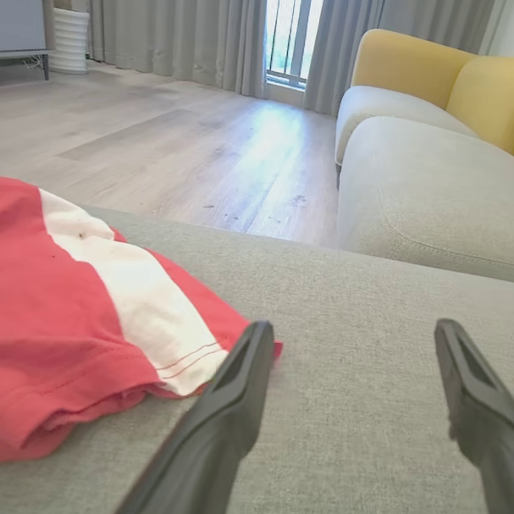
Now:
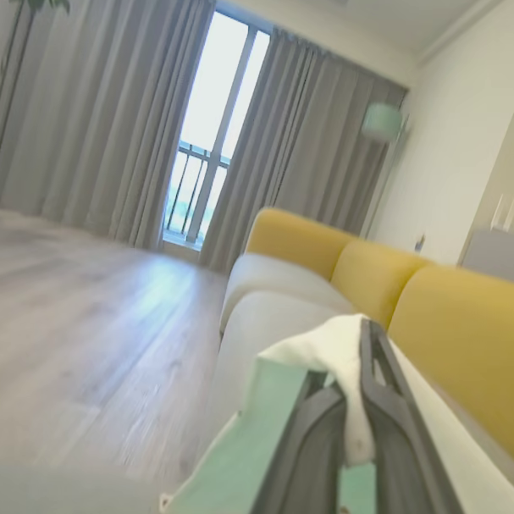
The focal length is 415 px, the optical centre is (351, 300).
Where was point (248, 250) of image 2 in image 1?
[354, 82]
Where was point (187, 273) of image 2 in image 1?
[295, 117]
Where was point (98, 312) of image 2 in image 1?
[223, 155]
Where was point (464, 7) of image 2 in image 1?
out of view
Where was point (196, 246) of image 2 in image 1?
[300, 87]
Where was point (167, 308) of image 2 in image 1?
[282, 150]
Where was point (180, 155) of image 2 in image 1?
out of view
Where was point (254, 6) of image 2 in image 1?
out of view
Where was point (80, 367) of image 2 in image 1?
[219, 200]
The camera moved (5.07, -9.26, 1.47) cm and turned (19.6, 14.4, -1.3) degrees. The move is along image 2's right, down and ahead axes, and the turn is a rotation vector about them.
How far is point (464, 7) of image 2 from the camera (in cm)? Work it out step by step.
Match in image 1: out of view, so can't triangulate
Estimated depth ~ 271.7 cm
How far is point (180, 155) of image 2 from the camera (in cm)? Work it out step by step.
Match in image 1: out of view, so can't triangulate
Estimated depth ~ 345.4 cm
